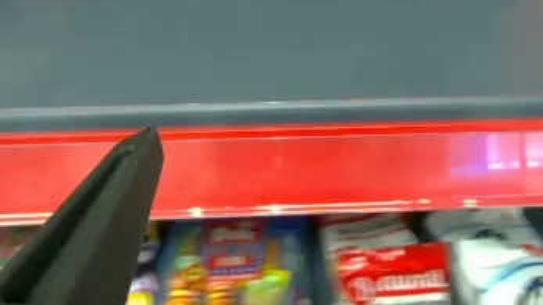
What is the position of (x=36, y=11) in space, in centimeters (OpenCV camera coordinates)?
(-12.8, -7.8, 30.1)

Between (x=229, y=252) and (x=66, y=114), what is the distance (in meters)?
0.38

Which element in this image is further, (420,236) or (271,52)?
(420,236)

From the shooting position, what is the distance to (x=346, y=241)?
1.952 feet

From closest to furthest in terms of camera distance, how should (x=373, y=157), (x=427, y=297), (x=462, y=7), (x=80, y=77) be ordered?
(x=373, y=157) < (x=80, y=77) < (x=462, y=7) < (x=427, y=297)

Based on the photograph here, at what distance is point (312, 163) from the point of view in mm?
215

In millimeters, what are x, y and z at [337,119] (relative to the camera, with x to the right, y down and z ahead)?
(28, -13, 214)

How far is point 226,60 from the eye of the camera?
0.813 feet

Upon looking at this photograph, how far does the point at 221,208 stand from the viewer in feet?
0.73

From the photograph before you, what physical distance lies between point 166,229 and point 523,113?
0.50 m

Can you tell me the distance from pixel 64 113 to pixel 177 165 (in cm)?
5.2

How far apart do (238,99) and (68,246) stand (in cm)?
13.5

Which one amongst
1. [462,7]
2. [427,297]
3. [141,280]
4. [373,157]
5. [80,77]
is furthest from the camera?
[141,280]

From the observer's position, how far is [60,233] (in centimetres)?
9.8

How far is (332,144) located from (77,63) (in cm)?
13.1

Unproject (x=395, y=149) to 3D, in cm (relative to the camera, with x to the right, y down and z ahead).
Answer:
(5.2, -0.1, 21.1)

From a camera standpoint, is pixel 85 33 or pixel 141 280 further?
pixel 141 280

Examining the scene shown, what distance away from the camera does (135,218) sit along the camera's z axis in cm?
11.6

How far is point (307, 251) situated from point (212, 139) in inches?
16.35

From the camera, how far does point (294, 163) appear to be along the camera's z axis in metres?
0.22

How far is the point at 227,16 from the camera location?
28.2 cm

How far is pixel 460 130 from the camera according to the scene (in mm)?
207

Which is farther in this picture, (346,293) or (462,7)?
(346,293)
